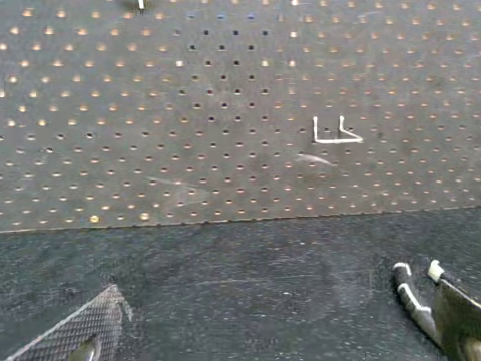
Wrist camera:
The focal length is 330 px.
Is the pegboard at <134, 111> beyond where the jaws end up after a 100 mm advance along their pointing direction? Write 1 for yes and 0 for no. 1
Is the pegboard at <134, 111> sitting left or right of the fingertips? It's left for the pegboard at <134, 111>.
